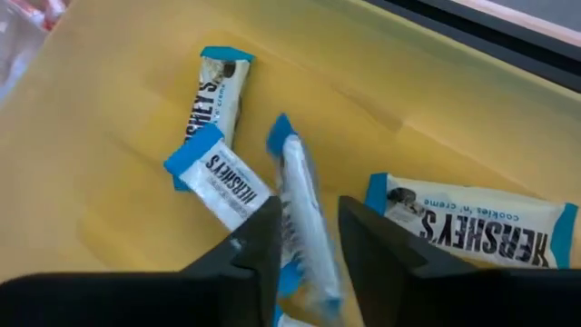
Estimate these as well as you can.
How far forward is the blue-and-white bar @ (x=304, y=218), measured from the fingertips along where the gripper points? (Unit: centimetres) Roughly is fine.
2 centimetres
